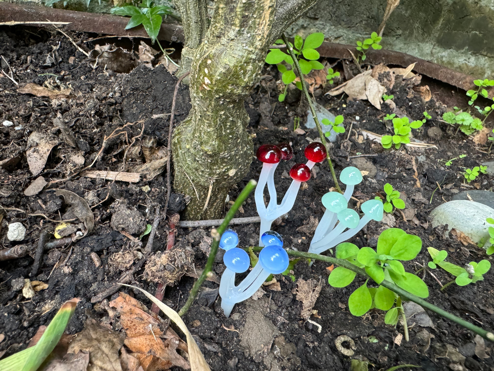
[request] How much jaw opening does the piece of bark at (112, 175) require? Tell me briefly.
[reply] Looks like 0.005 m.
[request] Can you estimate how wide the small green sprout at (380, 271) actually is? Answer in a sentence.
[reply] It measures about 0.039 m.
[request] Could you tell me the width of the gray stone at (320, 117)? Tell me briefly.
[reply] Around 0.021 m, I'd say.
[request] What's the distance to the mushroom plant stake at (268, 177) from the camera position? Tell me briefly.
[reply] 0.214 m or so.
